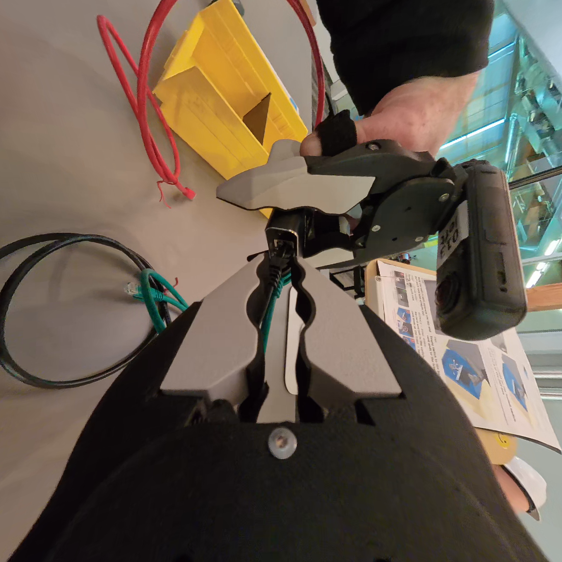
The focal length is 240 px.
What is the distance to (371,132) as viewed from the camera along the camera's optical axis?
0.143 meters

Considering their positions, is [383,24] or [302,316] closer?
[302,316]

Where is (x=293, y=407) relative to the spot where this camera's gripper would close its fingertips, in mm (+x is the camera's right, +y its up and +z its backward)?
(23, -255, -296)

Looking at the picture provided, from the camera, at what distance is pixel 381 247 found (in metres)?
0.188

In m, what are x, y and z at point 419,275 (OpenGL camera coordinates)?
(0.299, 0.012, -0.509)

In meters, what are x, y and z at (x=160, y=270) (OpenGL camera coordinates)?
(-0.148, 0.013, -0.290)

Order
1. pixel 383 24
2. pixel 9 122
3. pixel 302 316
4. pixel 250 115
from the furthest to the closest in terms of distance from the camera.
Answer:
pixel 250 115
pixel 9 122
pixel 383 24
pixel 302 316

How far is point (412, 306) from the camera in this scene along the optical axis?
460 mm

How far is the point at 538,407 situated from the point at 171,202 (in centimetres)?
73.9

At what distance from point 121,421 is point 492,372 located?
22.02 inches

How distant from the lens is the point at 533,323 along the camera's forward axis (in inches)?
118.02

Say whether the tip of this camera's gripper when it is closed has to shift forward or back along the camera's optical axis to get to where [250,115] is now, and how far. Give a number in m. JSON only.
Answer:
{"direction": "forward", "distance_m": 0.327}

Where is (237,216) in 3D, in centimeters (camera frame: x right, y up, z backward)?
(-7.9, 11.7, -43.0)

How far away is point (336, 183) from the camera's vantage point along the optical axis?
13.5cm

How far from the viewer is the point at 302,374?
7.6cm

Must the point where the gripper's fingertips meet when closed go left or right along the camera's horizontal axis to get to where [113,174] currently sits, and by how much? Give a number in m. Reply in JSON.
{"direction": "left", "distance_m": 0.191}

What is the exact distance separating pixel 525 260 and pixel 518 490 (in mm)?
3337

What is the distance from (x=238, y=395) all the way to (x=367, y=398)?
3.7 cm

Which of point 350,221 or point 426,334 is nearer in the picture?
point 350,221

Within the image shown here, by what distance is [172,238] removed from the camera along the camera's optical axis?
313 mm

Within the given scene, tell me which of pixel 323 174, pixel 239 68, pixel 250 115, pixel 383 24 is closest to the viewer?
pixel 323 174

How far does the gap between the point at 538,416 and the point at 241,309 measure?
2.070ft

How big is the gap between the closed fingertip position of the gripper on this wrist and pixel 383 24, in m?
0.167

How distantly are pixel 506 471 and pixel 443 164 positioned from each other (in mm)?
1659

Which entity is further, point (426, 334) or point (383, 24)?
point (426, 334)

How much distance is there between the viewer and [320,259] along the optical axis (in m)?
0.199

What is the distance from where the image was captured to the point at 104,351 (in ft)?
0.744
